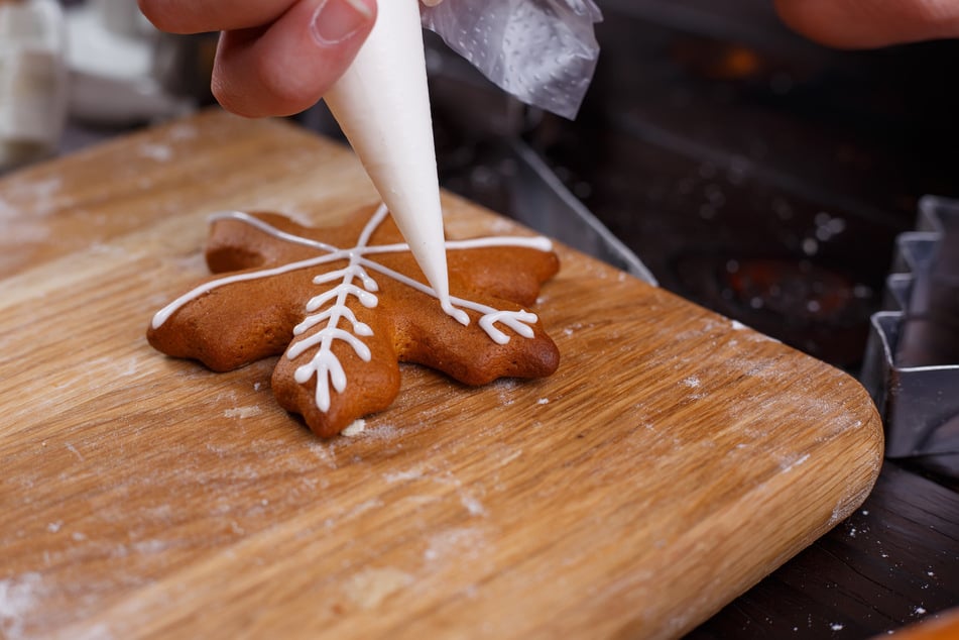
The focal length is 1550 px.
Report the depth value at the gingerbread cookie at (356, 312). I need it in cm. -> 36.5 centimetres
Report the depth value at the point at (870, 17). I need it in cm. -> 43.2 centimetres
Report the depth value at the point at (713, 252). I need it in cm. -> 46.2 centimetres
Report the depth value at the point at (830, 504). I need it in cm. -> 34.7 centimetres
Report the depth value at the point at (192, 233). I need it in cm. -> 44.3 centimetres
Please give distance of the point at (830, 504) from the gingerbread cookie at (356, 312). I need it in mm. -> 117 millimetres
